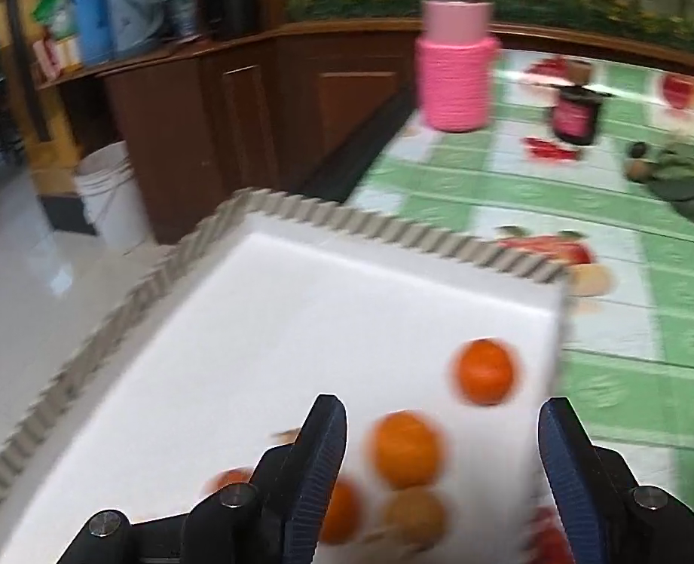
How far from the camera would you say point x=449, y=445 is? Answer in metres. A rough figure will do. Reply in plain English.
Point x=449, y=445 appears at a camera distance of 0.20 metres.

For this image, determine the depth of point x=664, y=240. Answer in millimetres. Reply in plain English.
Point x=664, y=240 sits 308 millimetres from the camera.

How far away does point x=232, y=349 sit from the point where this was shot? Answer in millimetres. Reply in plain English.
The depth of point x=232, y=349 is 255 millimetres.

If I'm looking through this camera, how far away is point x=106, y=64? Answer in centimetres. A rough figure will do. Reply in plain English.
The camera is separated from point x=106, y=64 by 129 centimetres.

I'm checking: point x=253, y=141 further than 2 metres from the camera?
No

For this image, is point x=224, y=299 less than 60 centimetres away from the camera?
Yes

